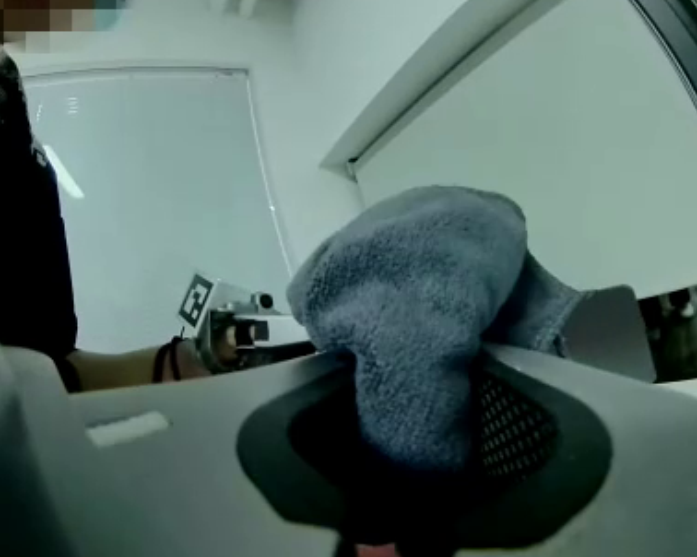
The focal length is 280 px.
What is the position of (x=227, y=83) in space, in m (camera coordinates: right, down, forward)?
(-0.634, -0.863, 1.142)

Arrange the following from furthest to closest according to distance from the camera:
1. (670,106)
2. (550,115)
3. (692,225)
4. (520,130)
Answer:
(520,130) → (550,115) → (692,225) → (670,106)

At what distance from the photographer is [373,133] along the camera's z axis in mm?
1053

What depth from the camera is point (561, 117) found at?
455mm

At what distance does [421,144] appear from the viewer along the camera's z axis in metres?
0.879

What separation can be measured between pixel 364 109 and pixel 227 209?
2.188ft

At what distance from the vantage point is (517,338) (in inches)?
4.25

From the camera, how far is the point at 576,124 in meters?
0.432

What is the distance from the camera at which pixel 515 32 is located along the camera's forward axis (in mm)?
452

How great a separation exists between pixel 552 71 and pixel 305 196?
1.073 meters

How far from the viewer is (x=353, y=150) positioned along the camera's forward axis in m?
1.183

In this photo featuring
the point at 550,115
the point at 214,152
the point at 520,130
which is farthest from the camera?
the point at 214,152

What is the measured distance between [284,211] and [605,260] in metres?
1.165

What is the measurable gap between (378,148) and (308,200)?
1.282 feet

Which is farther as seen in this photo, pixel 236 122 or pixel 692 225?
pixel 236 122

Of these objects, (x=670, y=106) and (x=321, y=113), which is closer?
(x=670, y=106)

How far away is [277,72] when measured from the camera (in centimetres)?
123.5

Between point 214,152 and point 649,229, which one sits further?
point 214,152

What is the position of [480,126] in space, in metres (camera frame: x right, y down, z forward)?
(0.365, -0.433, 0.657)

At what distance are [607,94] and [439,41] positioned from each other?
0.478m

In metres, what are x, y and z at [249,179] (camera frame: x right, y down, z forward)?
(-0.435, -0.397, 1.169)

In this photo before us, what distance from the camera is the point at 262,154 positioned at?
1.190m

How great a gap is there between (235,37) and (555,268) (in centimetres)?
178.2
